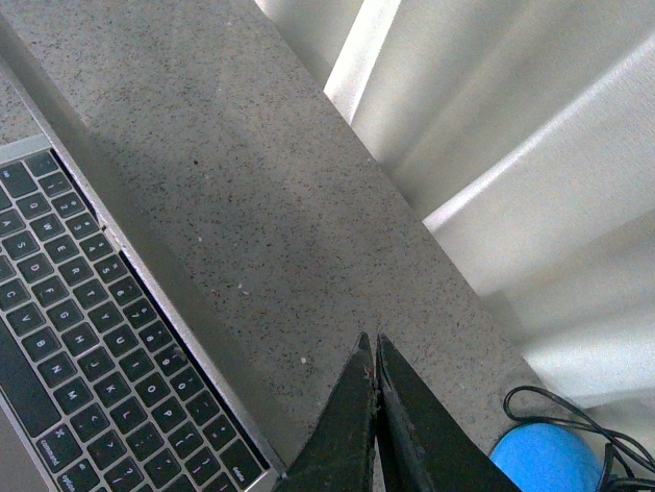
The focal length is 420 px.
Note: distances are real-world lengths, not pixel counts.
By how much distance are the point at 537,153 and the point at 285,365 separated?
0.747ft

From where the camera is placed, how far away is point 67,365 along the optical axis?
247 millimetres

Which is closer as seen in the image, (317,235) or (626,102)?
(626,102)

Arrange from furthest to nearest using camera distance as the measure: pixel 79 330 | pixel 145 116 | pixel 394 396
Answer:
pixel 145 116
pixel 79 330
pixel 394 396

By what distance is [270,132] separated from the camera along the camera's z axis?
0.383m

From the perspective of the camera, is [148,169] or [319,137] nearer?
[148,169]

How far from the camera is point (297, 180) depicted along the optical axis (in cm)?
37.1

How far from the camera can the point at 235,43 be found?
41.5 centimetres

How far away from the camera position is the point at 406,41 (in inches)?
12.53

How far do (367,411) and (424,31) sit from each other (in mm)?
306

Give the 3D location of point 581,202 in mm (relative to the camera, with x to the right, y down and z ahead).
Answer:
(167, -28, 271)

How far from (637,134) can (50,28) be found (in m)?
0.442

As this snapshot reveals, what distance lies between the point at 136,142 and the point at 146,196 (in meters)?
0.051

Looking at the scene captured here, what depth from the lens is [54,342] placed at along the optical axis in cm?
25.0

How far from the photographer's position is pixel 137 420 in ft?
0.809

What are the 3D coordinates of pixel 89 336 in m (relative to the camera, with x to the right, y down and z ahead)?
(-0.149, 0.056, 0.257)

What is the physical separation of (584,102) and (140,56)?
13.93 inches

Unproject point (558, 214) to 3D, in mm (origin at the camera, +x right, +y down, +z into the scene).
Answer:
(162, -22, 288)

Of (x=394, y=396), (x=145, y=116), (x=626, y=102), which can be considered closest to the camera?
(x=394, y=396)

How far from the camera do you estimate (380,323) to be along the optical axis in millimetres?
341

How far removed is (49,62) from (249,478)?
35.6 centimetres

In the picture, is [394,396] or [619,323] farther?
[619,323]

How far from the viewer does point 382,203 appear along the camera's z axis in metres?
0.393
